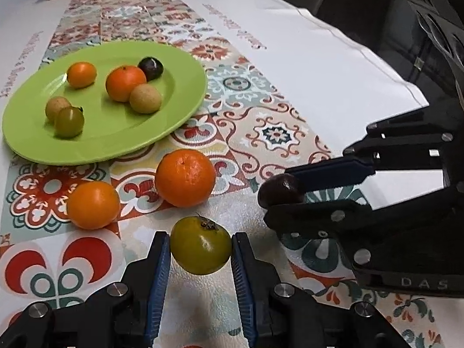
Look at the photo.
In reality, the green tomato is three centimetres wide.
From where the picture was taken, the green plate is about twenty-one centimetres away.
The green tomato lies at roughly eleven centimetres from the camera.
